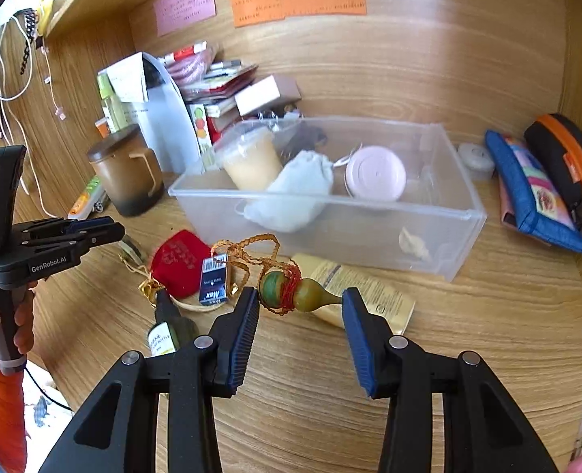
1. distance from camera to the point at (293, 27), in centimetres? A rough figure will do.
About 27 cm.
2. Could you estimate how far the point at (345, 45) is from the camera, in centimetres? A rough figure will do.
Around 27 cm.
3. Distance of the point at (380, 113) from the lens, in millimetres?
I'd estimate 327 mm.
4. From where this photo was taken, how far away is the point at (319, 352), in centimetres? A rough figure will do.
Somewhere near 16 cm.
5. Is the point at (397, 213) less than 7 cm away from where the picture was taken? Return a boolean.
False
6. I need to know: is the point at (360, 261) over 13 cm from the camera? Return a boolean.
True
